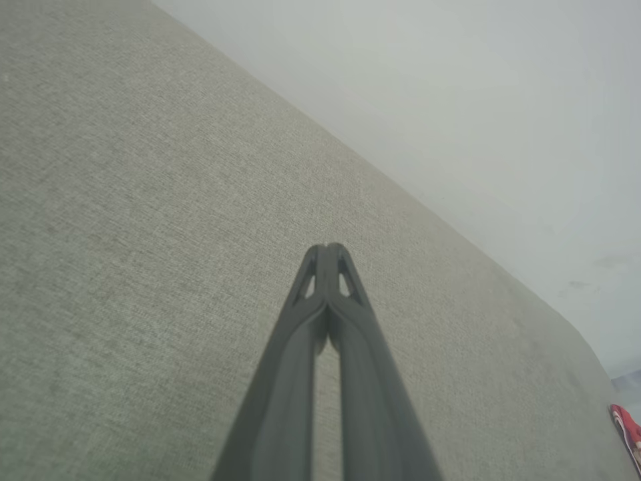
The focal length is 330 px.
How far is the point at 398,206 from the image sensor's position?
403 mm

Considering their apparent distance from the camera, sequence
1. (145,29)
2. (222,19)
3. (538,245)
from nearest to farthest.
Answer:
1. (145,29)
2. (222,19)
3. (538,245)

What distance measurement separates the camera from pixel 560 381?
384mm

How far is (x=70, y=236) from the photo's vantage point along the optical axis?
166 millimetres

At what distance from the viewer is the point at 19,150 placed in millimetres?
174

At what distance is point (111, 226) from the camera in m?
0.180

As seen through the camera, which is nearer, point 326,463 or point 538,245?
point 326,463

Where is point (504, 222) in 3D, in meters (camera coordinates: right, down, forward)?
(0.424, -0.041, 0.717)

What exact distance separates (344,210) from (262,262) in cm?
12.2

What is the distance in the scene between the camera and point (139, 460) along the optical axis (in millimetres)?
139

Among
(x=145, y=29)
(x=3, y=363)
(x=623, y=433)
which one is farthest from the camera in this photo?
(x=623, y=433)

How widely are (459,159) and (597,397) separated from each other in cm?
45.9

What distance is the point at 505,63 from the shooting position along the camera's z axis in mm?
520

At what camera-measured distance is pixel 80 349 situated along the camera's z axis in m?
0.146

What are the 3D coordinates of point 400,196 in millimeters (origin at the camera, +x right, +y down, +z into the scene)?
(106, -59, 423)

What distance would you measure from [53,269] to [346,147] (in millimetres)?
334

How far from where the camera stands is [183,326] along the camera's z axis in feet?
0.571

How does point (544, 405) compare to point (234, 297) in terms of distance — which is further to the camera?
point (544, 405)

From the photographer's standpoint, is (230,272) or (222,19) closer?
(230,272)

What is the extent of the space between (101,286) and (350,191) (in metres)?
0.244

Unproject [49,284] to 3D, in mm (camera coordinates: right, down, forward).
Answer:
(-121, 20, 151)

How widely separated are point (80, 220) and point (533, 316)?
20.95 inches

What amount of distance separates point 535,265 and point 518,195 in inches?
8.82
